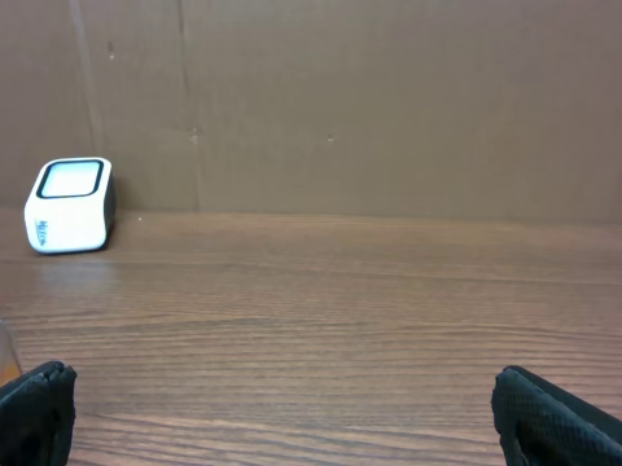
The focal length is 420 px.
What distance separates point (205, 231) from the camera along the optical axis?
577 millimetres

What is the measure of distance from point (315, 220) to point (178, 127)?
0.777ft

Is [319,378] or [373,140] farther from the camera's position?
[373,140]

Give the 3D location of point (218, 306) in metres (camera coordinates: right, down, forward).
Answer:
(-0.094, 0.074, 0.422)

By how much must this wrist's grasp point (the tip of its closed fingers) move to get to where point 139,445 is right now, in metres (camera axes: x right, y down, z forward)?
(-0.112, 0.110, 0.183)

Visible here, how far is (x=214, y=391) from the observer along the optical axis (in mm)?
323

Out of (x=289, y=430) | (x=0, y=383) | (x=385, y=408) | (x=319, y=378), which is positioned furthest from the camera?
(x=319, y=378)

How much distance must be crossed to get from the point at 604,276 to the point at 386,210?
27.8cm

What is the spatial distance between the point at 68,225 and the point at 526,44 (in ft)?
1.990

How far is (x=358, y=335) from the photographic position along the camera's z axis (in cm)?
38.7

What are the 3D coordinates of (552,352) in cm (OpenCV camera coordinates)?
(21.2, 10.5, 37.6)

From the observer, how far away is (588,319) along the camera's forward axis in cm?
42.4

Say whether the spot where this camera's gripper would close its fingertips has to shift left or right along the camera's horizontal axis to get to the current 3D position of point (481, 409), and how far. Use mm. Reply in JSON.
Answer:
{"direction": "right", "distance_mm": 131}

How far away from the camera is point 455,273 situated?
1.612 ft

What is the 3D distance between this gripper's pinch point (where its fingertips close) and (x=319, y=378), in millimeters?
257

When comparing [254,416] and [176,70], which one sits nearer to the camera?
[254,416]

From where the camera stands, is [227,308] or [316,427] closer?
[316,427]

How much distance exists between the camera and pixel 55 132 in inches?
23.41

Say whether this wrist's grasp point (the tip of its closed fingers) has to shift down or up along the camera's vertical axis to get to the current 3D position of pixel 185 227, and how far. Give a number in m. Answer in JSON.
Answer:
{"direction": "up", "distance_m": 0.043}

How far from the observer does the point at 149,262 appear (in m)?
0.495

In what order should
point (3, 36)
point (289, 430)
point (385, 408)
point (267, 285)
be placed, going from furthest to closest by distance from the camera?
point (3, 36) > point (267, 285) > point (385, 408) > point (289, 430)

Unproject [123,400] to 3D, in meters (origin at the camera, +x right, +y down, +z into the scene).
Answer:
(-0.141, 0.127, 0.310)

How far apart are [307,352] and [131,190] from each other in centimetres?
41.7

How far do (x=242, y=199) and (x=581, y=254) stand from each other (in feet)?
1.513

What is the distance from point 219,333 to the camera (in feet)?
1.262

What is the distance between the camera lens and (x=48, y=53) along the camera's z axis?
1.796ft
